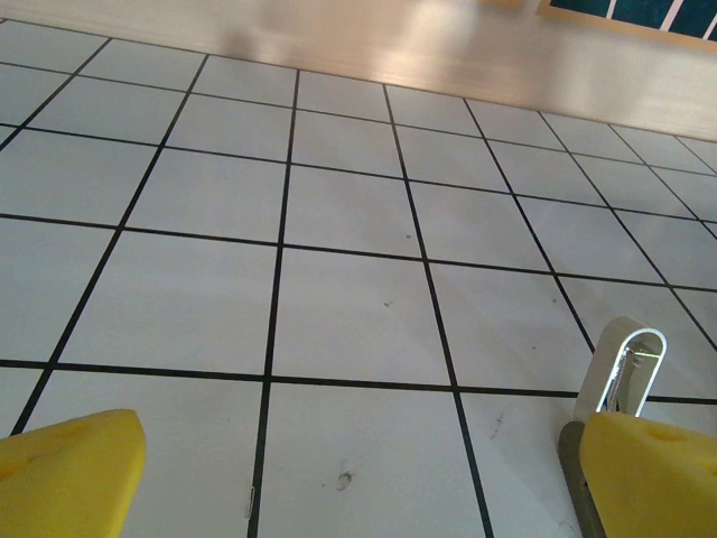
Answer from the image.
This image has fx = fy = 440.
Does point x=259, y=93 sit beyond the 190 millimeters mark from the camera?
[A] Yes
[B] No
A
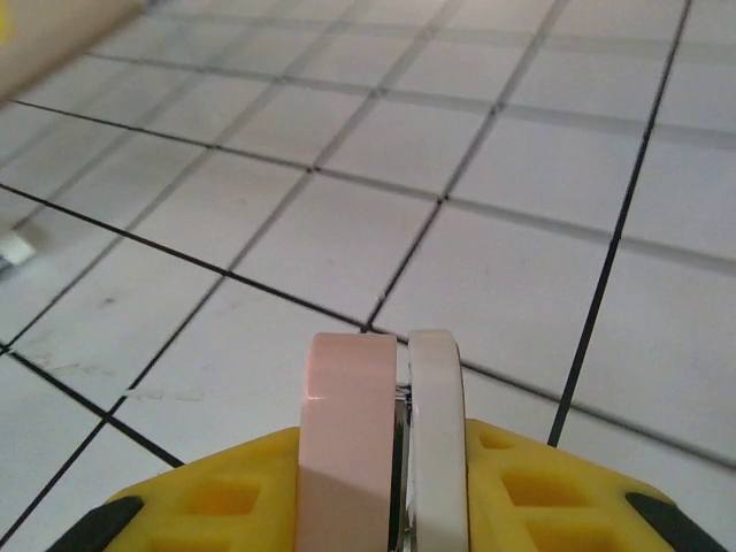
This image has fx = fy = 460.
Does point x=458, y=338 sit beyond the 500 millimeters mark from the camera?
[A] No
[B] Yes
A
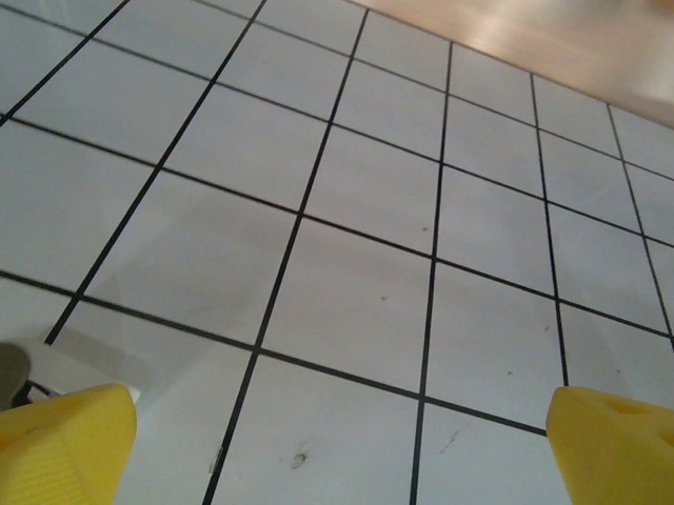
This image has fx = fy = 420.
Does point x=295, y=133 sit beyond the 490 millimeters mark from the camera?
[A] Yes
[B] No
B
